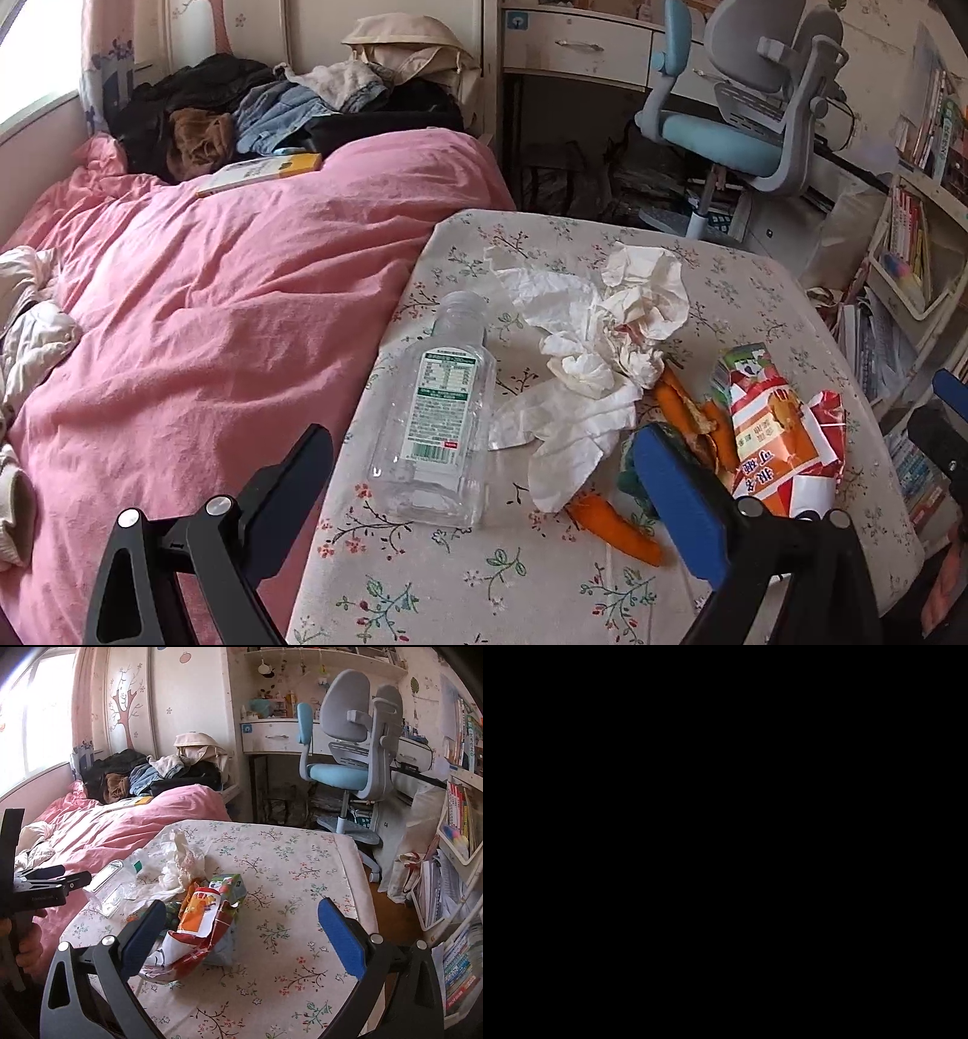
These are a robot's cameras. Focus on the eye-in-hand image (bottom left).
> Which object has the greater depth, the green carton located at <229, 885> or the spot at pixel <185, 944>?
The green carton located at <229, 885>
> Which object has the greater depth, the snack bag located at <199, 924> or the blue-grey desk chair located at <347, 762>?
The blue-grey desk chair
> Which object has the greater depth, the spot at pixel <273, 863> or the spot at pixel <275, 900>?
The spot at pixel <273, 863>
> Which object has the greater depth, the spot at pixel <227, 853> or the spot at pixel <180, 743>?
The spot at pixel <180, 743>
